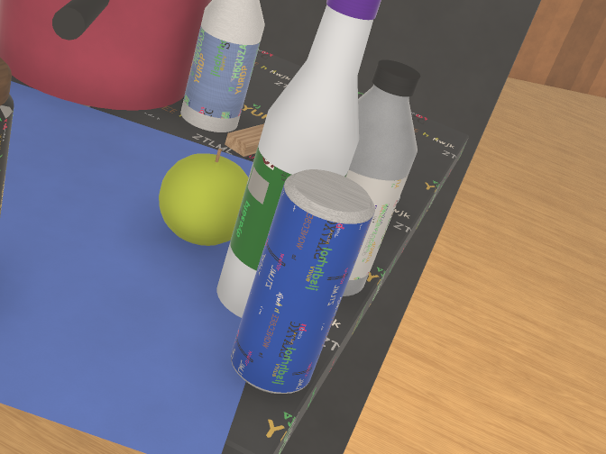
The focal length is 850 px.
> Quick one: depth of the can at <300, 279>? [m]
Roughly 0.476 m.
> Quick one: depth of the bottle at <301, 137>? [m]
Roughly 0.510 m.
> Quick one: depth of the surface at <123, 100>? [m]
Roughly 0.791 m.
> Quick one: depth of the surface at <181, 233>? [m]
Roughly 0.616 m.
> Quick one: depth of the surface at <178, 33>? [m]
Roughly 0.785 m.
